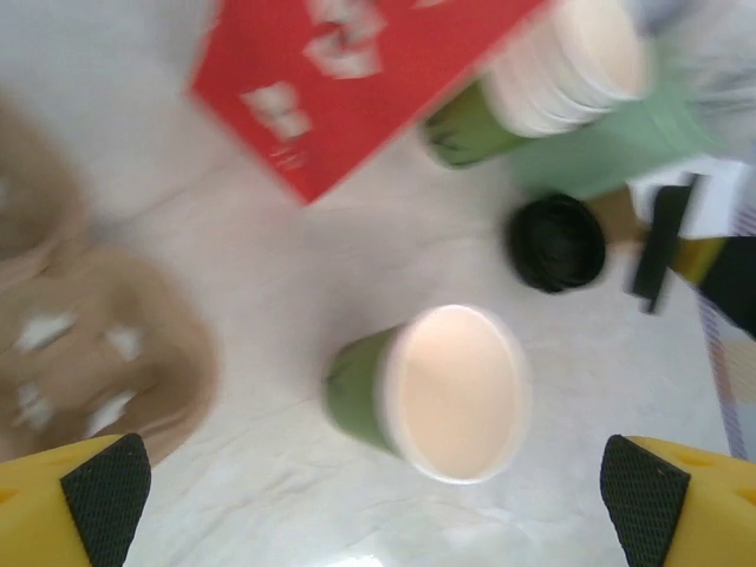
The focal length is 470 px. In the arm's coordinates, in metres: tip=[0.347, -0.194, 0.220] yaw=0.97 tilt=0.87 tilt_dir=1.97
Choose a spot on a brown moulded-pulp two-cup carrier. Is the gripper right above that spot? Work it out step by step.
Brown moulded-pulp two-cup carrier: at (100, 336)
Going straight down, the gripper lands at: (194, 427)
Error right in the image: about -0.042 m
Error up in the image: about 0.046 m
Image right, in the arm's axes = (cos(yaw), sin(yaw)) = (cos(0.97), sin(0.97)) = (0.565, 0.825)
Image up, in the arm's axes = (-sin(yaw), cos(yaw)) = (-0.825, 0.565)
Move = error right * image right + error up * image up = -0.042 * (0.565, 0.825) + 0.046 * (-0.825, 0.565) = (-0.062, -0.009) m
Target = tip + move = (0.347, -0.194) + (-0.062, -0.009) = (0.285, -0.203) m
Length of the move = sqrt((-0.062)^2 + (-0.009)^2) = 0.063 m
Lined up (within 0.02 m)? 0.063 >= 0.02, so no
